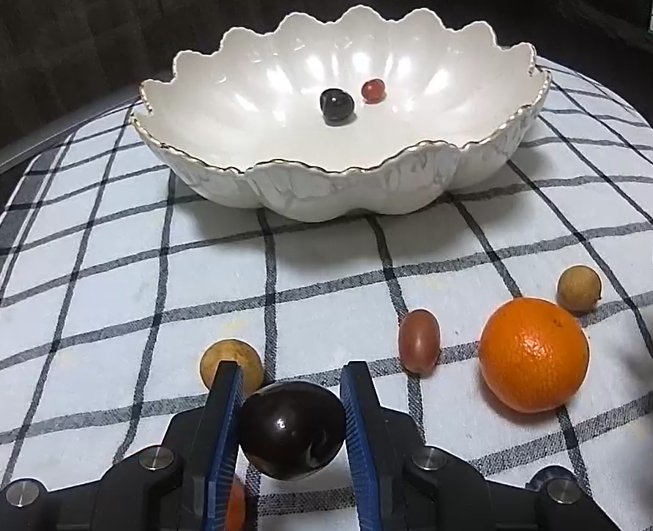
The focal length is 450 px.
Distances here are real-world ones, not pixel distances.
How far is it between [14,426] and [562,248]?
12.05 inches

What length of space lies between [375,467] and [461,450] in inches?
3.89

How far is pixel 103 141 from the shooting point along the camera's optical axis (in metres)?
0.381

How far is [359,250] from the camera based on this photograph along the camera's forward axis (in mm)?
247

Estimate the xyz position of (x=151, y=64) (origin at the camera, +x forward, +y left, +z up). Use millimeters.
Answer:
(648, 284, 333)

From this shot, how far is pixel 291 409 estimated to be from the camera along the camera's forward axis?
10.2 centimetres

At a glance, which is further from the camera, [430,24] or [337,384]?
[430,24]

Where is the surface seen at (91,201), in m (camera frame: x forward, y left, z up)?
(0.307, 0.178, 0.049)

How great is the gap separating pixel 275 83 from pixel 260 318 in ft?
0.821

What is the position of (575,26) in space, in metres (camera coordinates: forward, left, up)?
(0.496, -0.356, 0.330)

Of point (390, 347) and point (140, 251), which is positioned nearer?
point (390, 347)

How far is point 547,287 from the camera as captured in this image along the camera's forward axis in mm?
212

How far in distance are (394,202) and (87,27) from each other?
609mm

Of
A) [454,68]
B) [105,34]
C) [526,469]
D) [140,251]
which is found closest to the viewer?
[526,469]

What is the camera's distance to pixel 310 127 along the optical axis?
0.342 meters

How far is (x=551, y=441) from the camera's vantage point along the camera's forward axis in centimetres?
15.4

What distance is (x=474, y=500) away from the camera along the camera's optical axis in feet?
0.213

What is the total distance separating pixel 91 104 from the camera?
2.038 ft

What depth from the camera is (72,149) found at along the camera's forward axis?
0.378m

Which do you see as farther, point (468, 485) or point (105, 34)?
point (105, 34)

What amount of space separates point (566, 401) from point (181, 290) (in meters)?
0.199

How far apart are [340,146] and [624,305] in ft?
0.707

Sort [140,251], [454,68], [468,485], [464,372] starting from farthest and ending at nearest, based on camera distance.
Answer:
[454,68] → [140,251] → [464,372] → [468,485]
